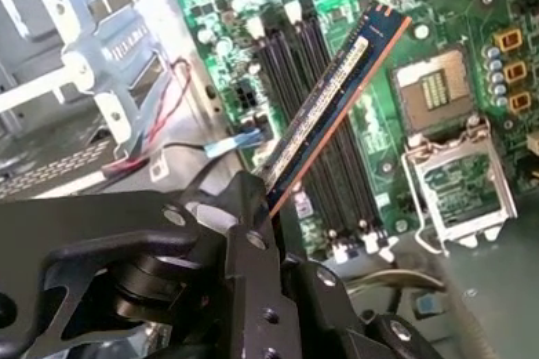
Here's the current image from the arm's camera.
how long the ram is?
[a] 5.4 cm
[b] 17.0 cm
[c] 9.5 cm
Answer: a
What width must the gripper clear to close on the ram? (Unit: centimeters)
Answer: 1.1 cm.
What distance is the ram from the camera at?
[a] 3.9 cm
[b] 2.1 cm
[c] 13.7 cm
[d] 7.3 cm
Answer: c
